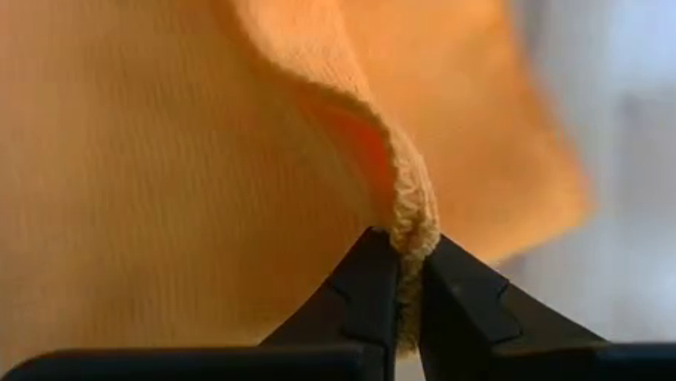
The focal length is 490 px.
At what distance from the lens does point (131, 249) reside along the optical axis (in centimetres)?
12.9

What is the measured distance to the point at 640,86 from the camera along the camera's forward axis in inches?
7.07

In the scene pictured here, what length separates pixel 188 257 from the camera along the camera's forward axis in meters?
0.131

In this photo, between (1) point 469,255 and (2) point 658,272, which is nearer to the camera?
(1) point 469,255

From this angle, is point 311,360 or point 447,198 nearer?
point 311,360

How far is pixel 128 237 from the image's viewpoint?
12.9 cm

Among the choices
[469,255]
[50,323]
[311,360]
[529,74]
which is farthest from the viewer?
[529,74]

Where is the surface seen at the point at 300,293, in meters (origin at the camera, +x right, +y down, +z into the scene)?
(-0.010, 0.028, 0.136)

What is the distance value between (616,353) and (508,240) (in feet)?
0.406

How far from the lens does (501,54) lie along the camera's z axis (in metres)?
0.158

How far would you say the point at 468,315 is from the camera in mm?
67

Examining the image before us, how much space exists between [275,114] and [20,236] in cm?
7.0

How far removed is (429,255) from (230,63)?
0.081 metres

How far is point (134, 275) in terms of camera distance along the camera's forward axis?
12.9 centimetres

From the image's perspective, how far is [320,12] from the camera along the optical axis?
138mm

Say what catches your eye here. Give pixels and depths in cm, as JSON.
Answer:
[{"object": "towel", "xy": [116, 116], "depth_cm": 13.0}]

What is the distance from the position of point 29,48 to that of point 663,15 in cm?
22.0

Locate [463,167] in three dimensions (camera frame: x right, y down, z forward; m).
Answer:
(0.040, -0.007, 0.152)
